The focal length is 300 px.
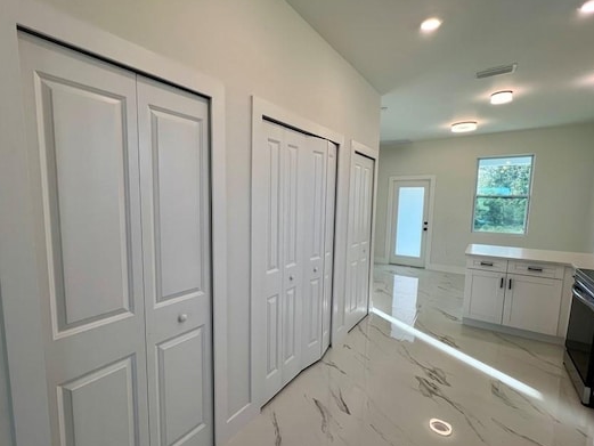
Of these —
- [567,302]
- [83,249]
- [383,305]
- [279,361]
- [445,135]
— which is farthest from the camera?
[445,135]

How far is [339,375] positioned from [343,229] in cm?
130

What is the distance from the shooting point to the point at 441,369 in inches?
106

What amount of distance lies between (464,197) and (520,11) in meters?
4.59

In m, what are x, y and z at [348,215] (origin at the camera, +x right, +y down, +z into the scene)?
(0.49, -0.07, 3.02)

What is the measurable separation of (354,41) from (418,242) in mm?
5218

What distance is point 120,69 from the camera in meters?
1.12

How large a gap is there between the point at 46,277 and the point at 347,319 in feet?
9.27

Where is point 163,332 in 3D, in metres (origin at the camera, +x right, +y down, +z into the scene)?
(-0.63, 0.52, 1.34)

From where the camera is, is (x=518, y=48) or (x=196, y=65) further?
(x=518, y=48)

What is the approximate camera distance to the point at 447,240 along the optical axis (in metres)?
6.48

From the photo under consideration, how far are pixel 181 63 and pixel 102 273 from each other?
0.97 m

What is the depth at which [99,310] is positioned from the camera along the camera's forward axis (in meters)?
1.10

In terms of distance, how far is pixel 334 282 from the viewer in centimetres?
289

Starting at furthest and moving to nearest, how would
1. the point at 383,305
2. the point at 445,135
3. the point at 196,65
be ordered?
the point at 445,135 → the point at 383,305 → the point at 196,65

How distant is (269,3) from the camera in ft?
6.05

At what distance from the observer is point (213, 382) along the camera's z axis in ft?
5.30

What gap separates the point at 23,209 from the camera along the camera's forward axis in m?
0.86

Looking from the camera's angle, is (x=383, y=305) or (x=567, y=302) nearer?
(x=567, y=302)

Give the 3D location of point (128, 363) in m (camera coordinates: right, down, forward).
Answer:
(-0.73, 0.61, 1.21)

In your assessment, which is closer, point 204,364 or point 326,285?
point 204,364

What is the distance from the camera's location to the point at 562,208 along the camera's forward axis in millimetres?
5495

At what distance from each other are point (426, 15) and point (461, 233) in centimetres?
508
